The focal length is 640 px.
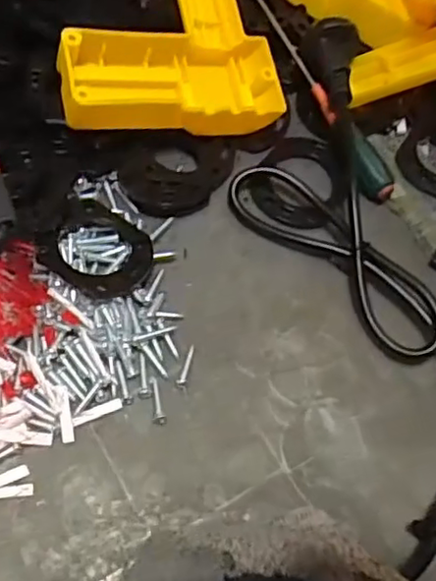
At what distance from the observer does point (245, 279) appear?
1.110ft

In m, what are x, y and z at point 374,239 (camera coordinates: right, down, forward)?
(0.086, -0.028, 0.364)

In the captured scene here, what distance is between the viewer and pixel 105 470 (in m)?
0.29

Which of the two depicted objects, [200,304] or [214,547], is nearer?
[214,547]

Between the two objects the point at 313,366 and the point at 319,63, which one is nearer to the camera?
the point at 313,366

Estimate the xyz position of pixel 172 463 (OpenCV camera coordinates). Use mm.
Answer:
(-21, 80, 294)

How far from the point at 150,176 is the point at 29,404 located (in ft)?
0.45

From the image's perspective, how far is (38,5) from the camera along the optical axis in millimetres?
368

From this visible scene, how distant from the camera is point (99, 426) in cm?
29.7

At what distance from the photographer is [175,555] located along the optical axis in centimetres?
18.5

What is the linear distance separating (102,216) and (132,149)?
4.5 cm

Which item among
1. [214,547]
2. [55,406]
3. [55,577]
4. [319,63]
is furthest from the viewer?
[319,63]

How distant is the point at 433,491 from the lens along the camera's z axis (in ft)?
0.97

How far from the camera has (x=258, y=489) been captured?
11.49 inches

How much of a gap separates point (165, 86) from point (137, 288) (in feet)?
0.38

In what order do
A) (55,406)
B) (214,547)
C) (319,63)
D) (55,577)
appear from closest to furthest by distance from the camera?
(214,547) < (55,577) < (55,406) < (319,63)

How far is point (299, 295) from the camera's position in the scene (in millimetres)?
335

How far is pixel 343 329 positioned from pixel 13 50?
0.23 m

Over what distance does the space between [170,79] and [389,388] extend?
200 millimetres

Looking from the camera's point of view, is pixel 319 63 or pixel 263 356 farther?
pixel 319 63

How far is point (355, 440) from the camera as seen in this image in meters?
0.31

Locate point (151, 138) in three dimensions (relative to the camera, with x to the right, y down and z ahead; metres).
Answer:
(-0.038, -0.087, 0.367)

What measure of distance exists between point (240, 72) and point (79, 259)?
14.3 centimetres
